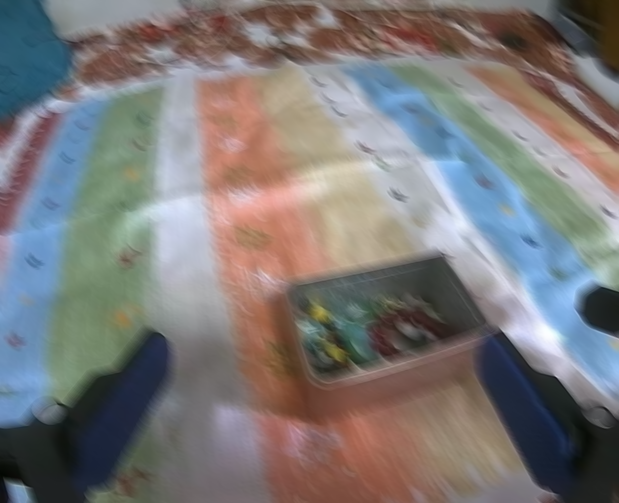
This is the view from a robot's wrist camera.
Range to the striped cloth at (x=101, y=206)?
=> Approximately 43.4 centimeters.
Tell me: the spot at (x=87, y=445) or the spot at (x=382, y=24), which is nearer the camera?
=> The spot at (x=87, y=445).
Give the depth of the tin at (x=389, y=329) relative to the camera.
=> Approximately 32.6 centimeters.
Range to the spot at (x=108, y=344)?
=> Approximately 30.4 centimeters.
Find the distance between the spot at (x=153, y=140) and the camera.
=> Approximately 53.8 centimeters.
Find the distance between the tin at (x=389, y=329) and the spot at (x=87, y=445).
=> Approximately 28.8 centimeters.
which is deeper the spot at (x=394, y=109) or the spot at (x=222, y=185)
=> The spot at (x=394, y=109).
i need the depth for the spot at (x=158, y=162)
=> Approximately 50.0 centimeters.
